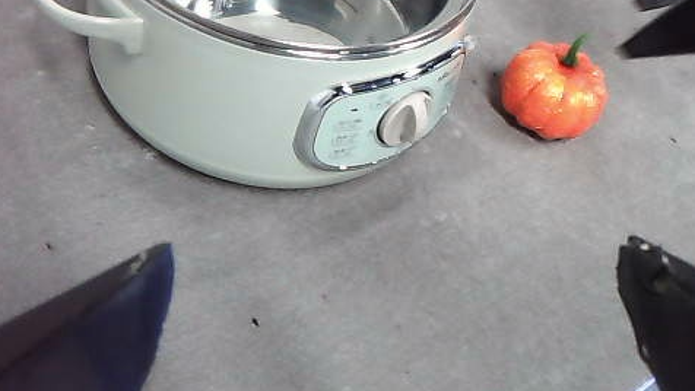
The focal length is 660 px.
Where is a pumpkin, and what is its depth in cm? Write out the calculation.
Pixel: (554, 91)
Endpoints: (516, 54), (589, 127)
Apparent size = sqrt((589 - 516)^2 + (127 - 54)^2) = 103 px
True size: about 8.1 cm
Distance = focal length * true size / apparent size = 660 * 8.1 / 103 = 51.9 cm
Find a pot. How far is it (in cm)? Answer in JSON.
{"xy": [257, 91], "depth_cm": 34.8}
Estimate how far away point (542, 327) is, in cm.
42.5
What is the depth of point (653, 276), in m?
0.12
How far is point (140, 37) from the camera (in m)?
0.35
